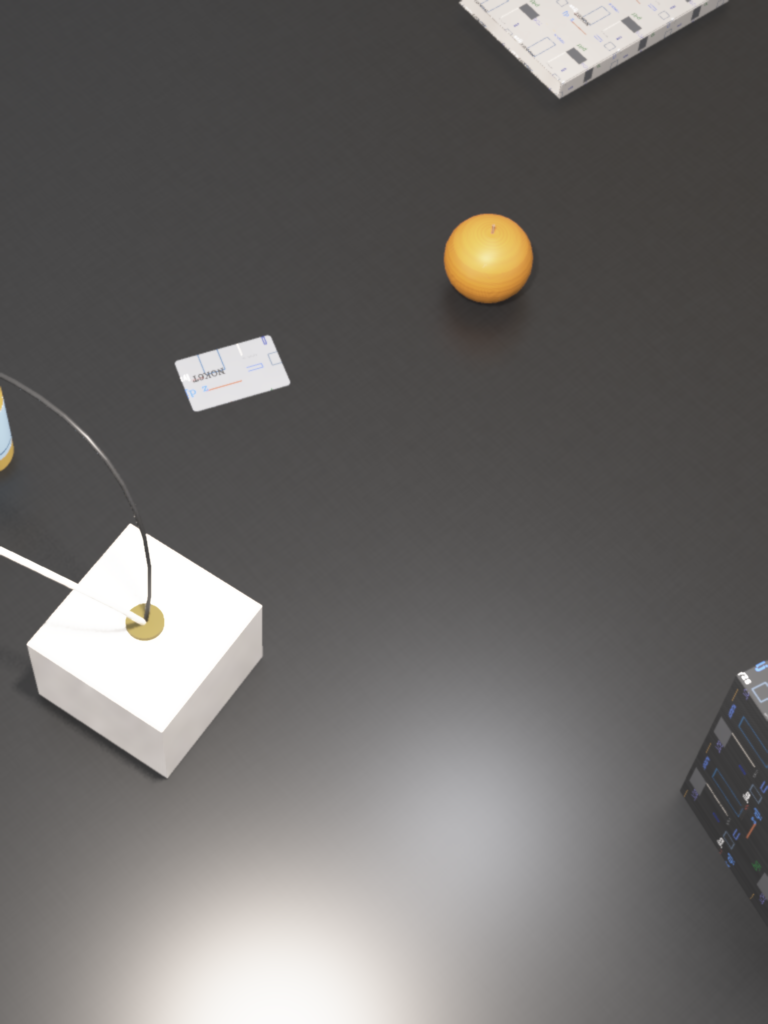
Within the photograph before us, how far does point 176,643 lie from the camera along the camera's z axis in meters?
1.40

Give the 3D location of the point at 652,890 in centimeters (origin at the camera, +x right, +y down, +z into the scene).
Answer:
(19.8, 28.0, 141.8)

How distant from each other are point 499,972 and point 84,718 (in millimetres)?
362

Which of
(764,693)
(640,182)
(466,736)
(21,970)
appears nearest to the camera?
(764,693)

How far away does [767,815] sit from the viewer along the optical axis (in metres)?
1.33

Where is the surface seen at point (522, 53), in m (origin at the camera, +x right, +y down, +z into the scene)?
(0.131, -0.434, 1.818)

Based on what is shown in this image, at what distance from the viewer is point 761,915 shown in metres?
1.41

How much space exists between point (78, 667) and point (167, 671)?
6.4cm

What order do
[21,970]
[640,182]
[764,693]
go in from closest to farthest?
[764,693]
[21,970]
[640,182]

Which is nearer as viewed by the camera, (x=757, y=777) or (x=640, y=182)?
(x=757, y=777)

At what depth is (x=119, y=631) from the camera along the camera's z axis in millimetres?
1402

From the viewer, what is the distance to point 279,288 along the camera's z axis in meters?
1.68

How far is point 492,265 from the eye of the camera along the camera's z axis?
162.4 centimetres

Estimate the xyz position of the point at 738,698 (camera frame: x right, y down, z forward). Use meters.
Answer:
(0.239, 0.126, 1.293)

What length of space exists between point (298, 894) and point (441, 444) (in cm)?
40.7

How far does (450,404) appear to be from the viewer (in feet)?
5.33

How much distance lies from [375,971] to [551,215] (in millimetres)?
713

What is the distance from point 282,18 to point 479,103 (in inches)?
8.32

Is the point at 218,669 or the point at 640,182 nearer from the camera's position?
the point at 218,669

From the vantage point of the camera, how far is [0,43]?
180.3cm

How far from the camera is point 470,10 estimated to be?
1.85 metres

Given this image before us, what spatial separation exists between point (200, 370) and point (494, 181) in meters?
0.34

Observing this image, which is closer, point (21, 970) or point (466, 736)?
point (21, 970)
